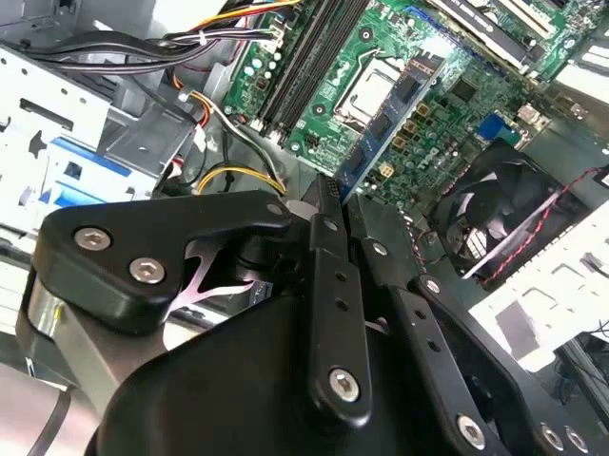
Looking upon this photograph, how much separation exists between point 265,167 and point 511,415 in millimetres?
334

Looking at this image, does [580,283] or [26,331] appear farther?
[580,283]

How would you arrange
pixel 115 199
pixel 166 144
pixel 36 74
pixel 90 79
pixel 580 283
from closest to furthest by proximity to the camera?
pixel 36 74
pixel 115 199
pixel 166 144
pixel 90 79
pixel 580 283

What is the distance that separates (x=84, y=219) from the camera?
7.7cm

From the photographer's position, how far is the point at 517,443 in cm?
8.3

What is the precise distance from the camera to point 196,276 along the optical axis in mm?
99

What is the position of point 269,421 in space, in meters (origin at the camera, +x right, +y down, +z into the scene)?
(-0.005, 0.032, 0.061)

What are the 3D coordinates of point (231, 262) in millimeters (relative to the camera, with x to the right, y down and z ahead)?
(-21, 11, 112)

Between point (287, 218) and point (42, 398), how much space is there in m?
0.473

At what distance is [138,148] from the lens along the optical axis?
24.4 centimetres

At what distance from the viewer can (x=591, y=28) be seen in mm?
311

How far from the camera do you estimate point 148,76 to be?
0.929ft

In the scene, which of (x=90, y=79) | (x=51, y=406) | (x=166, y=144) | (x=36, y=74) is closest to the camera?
(x=36, y=74)

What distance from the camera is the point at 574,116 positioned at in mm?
289

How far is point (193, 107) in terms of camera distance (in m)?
0.333

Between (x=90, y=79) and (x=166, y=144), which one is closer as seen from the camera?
(x=166, y=144)

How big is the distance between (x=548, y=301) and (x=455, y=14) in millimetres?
419

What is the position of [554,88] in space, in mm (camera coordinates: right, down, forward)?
(190, -103, 281)

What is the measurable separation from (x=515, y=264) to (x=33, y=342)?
10.98 inches

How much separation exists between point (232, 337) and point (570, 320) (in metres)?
0.610

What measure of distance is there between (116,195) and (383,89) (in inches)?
9.37

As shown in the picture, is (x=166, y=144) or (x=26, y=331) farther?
(x=166, y=144)

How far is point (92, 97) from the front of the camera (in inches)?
7.97
